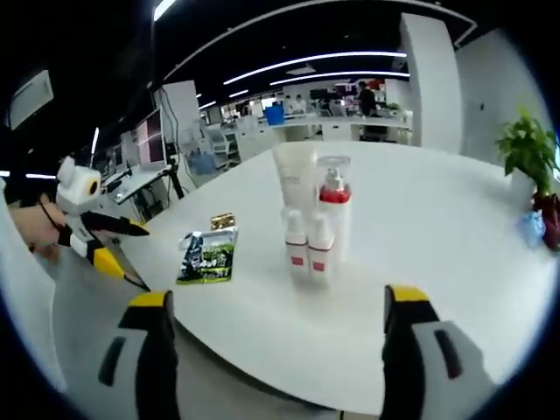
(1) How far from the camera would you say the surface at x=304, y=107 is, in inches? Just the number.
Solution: 194.3
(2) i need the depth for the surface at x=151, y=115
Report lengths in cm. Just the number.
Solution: 55.3
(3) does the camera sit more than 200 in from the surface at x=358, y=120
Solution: nope
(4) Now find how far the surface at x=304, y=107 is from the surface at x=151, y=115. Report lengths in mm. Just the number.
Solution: 5310
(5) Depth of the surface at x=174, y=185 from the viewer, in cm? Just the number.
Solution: 80.4
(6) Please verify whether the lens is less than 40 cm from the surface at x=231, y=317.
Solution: yep
